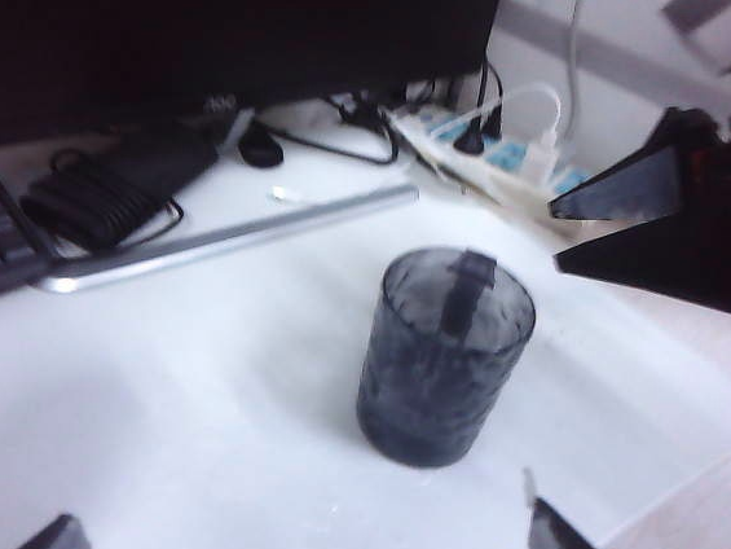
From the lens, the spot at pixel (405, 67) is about 50.0 cm away.
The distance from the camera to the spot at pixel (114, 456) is 29.1 cm.
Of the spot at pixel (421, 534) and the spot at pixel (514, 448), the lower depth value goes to the spot at pixel (421, 534).
